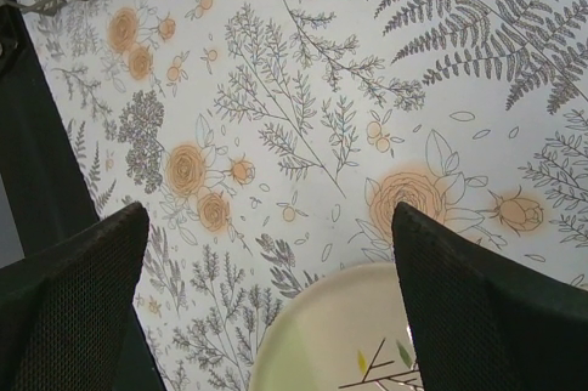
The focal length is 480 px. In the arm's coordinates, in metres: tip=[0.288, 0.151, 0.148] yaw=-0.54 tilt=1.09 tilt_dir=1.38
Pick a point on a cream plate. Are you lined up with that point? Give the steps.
Cream plate: pixel (340, 338)
Going straight down, the gripper lands at: (410, 210)
Gap right in the picture ≈ -0.040 m
Gap up in the picture ≈ -0.073 m
Picture right, in the arm's axes = (cos(yaw), sin(yaw)) = (cos(-0.54), sin(-0.54)) = (0.858, -0.514)
Picture up, in the arm's axes = (-sin(yaw), cos(yaw)) = (0.514, 0.858)
Move = gap right × picture right + gap up × picture up = -0.040 × (0.858, -0.514) + (-0.073) × (0.514, 0.858) = (-0.072, -0.042) m
Goal = tip + move = (0.288, 0.151) + (-0.072, -0.042) = (0.216, 0.109) m
Length of the move = √((-0.072)² + (-0.042)²) = 0.083 m
Lined up (within 0.02 m)? 0.083 ≥ 0.02, so no
